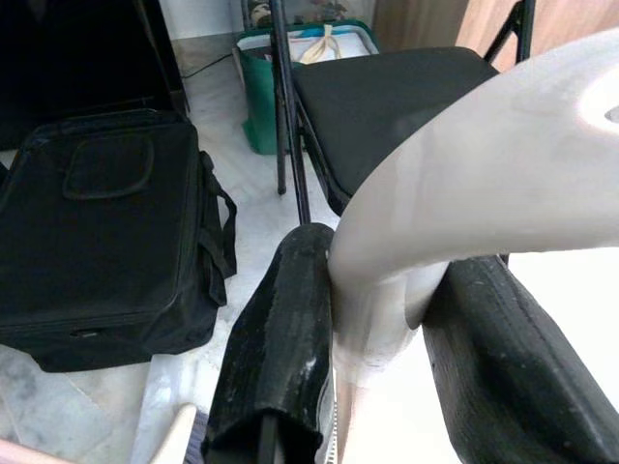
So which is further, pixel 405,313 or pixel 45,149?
pixel 45,149
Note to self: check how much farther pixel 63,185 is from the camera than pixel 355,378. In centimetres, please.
65.4
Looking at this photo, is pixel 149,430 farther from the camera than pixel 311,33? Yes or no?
no
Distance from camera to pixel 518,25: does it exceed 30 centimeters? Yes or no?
yes
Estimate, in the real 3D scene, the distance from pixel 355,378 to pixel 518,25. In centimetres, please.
77.3
